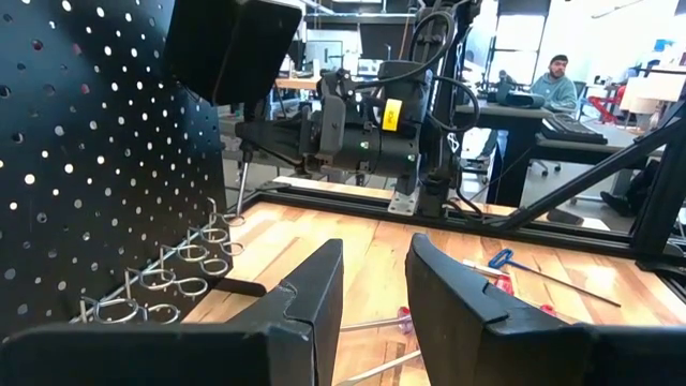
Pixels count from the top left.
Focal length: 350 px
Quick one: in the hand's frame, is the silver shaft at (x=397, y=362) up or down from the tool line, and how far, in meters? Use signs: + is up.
-0.228
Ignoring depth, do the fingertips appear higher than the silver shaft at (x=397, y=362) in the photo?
yes
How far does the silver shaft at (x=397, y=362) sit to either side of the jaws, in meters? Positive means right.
0.042
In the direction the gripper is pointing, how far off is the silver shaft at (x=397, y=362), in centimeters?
18.1
